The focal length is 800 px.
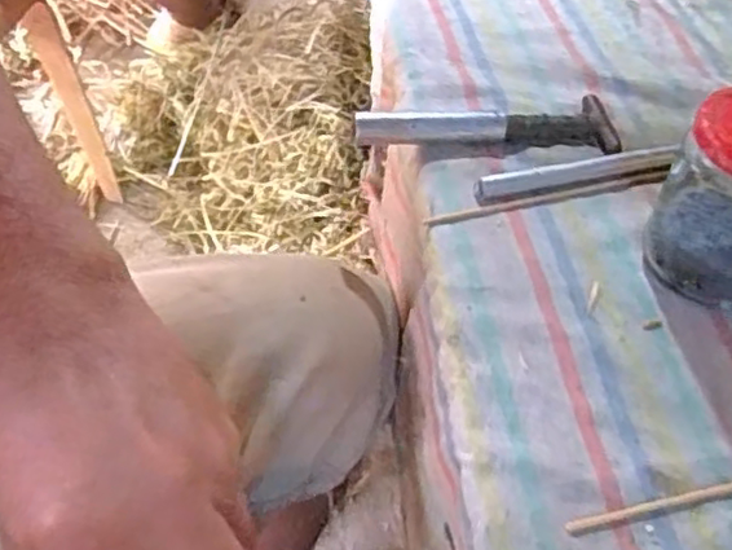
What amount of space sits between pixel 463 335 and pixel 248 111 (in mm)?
769

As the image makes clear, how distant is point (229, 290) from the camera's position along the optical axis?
0.43 m

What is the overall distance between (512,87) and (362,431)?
0.24 meters

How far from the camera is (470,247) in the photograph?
0.42 m

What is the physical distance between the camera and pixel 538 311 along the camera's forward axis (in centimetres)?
39.5

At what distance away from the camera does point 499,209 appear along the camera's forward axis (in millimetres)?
438

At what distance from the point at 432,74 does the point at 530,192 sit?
0.12 meters

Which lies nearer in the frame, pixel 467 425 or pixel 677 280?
pixel 467 425

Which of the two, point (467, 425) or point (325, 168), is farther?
point (325, 168)

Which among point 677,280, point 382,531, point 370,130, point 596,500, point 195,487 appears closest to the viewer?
point 195,487

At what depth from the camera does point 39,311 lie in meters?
0.25

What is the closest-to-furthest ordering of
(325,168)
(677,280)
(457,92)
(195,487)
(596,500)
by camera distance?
(195,487), (596,500), (677,280), (457,92), (325,168)

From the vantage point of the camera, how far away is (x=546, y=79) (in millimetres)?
524

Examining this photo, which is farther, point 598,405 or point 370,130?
point 370,130

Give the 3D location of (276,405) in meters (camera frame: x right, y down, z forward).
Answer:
(-0.047, 0.068, 0.419)

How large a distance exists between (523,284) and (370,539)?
1.810ft

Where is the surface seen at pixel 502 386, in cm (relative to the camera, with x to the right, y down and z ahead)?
(6.2, 5.0, 36.4)

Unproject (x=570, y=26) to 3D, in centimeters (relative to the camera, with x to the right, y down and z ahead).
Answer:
(14.8, -17.9, 56.8)

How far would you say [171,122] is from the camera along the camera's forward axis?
118.0cm

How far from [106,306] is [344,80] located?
2.760 feet

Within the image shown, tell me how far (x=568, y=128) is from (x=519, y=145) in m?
0.04

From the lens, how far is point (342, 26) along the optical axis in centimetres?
110.0

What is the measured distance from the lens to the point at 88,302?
0.862 ft
